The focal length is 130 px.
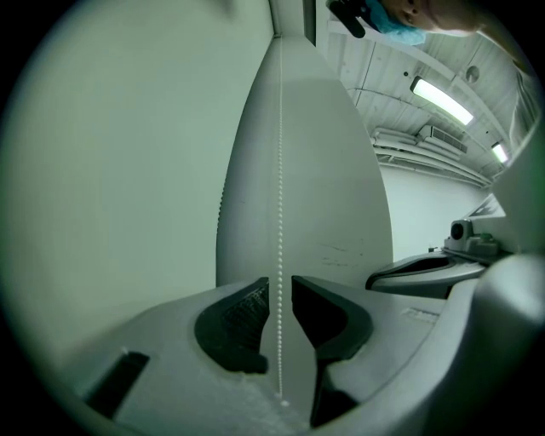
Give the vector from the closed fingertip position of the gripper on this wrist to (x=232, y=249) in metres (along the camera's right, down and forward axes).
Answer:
(-0.061, -0.012, 0.047)

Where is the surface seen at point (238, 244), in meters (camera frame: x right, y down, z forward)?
(-0.046, 0.035, 0.157)

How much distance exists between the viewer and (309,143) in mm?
174

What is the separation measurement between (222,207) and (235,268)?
84 mm

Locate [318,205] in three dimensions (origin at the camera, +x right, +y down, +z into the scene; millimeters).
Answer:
(54, -14, 154)

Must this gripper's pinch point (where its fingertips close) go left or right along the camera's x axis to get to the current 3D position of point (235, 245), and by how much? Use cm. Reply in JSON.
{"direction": "left", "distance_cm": 5.8}

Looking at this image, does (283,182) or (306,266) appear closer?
(306,266)

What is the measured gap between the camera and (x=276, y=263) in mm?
146

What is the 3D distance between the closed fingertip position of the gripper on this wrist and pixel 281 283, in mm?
45

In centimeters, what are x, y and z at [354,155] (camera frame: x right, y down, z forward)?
(11.7, -9.1, 16.0)

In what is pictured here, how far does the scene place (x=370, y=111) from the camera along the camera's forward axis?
42.94 inches

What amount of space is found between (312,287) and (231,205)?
0.139m

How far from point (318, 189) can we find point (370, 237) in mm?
89

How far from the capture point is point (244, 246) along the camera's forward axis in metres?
0.156

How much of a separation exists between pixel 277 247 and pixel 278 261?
17 mm

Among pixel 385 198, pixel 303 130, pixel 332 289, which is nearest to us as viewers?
pixel 332 289

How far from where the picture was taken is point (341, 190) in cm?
15.3

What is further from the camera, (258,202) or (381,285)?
(258,202)

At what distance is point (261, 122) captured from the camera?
19.5 cm

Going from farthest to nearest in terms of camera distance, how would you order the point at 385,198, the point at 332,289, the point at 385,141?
1. the point at 385,141
2. the point at 385,198
3. the point at 332,289

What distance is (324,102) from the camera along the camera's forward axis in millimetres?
190

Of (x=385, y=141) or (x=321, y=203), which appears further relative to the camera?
(x=385, y=141)

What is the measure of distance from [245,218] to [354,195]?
0.473 ft

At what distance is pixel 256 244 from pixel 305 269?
0.213 feet

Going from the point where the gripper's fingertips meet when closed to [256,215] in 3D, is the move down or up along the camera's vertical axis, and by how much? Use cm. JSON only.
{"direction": "up", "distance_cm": 5.6}

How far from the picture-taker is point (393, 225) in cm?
141.7

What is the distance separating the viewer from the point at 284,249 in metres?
0.149
